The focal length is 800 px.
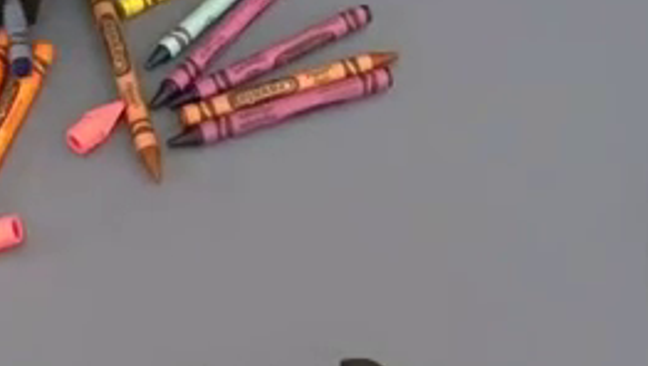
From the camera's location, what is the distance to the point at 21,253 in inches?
10.86

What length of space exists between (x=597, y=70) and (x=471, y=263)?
0.106m

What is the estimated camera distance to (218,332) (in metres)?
0.280

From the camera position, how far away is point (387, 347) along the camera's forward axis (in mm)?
292

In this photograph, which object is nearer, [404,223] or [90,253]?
[90,253]

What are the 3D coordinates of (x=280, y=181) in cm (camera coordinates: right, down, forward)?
(-1.7, 0.0, 30.9)

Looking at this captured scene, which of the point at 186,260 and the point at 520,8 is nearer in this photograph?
the point at 186,260

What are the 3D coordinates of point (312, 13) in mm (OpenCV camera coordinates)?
(-6, -69, 342)

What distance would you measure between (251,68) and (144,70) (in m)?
0.042

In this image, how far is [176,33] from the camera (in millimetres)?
316

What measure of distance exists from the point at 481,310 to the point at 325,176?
0.076 metres

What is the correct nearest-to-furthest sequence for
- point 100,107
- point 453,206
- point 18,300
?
point 18,300 → point 100,107 → point 453,206

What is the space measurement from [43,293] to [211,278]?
61 mm

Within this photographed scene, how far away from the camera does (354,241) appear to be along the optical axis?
0.306m

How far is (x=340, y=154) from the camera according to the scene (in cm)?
31.9

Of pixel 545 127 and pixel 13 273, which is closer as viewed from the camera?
pixel 13 273

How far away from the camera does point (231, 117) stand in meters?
0.307

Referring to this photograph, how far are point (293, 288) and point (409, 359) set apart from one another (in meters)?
0.048

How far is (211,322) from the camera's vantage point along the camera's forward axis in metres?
0.281

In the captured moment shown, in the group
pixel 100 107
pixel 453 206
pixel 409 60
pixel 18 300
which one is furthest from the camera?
pixel 409 60

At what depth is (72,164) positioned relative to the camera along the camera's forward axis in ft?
0.965

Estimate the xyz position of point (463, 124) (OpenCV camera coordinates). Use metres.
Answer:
(0.053, -0.022, 0.336)

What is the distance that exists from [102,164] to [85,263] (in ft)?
0.131
